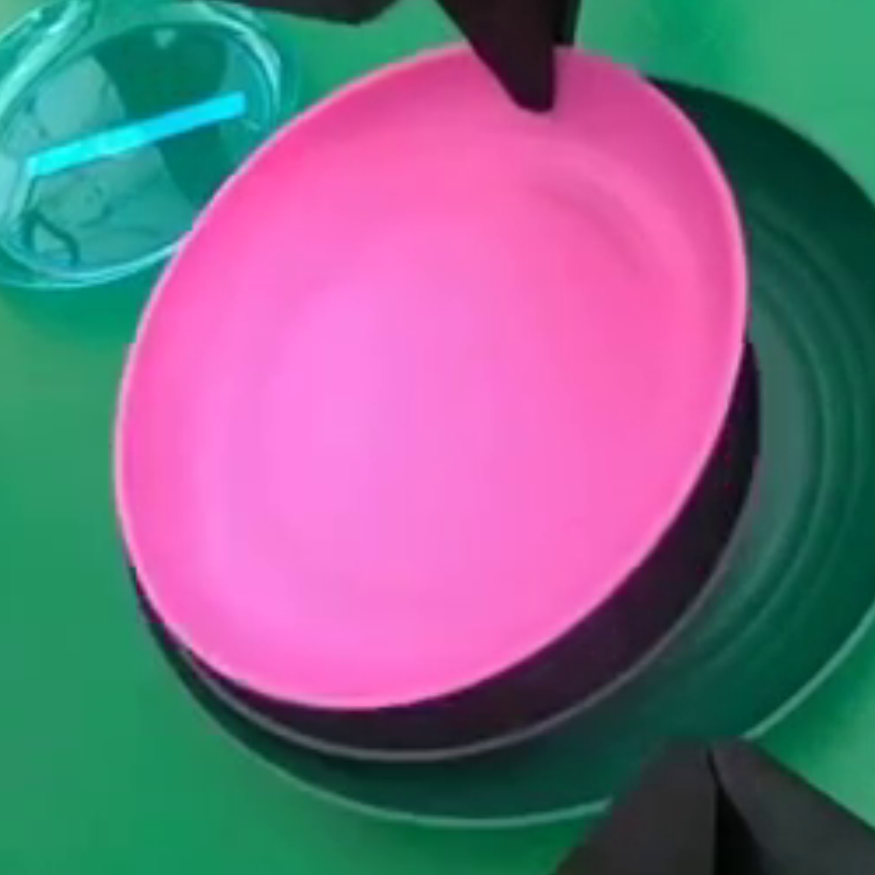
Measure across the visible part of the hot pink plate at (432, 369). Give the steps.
Physical span ≈ 19.0 cm
Edges: (190, 648), (672, 107)
Span in pixels = √((672 − 190)² + (648 − 107)²) = 725 px
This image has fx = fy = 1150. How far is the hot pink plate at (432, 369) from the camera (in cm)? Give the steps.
Depth = focal length × physical span ÷ span in pixels = 1150 × 19.0 ÷ 725 = 30.1 cm
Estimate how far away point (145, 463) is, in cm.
32.3
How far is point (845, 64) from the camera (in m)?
0.394
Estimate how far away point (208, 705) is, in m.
0.327
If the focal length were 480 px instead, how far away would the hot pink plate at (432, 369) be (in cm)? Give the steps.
Depth = focal length × physical span ÷ span in pixels = 480 × 19.0 ÷ 725 = 12.6 cm
